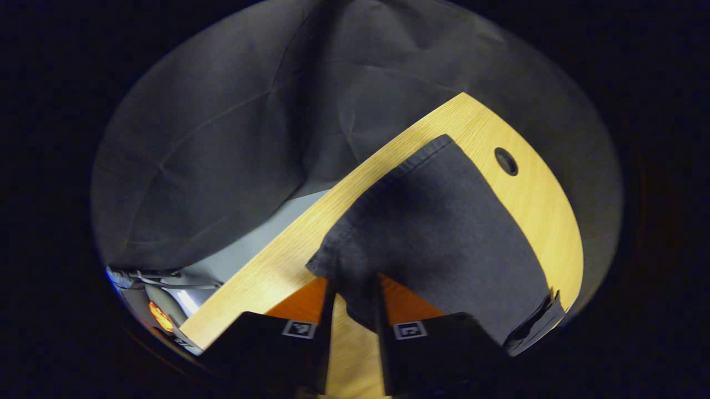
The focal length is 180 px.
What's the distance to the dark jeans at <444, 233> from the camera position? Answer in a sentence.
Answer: The camera is separated from the dark jeans at <444, 233> by 13.7 cm.
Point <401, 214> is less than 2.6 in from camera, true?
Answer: No
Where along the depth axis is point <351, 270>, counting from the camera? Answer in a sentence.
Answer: Seen from the camera, point <351, 270> lies at a depth of 13.0 cm.
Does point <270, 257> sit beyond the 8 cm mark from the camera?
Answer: Yes
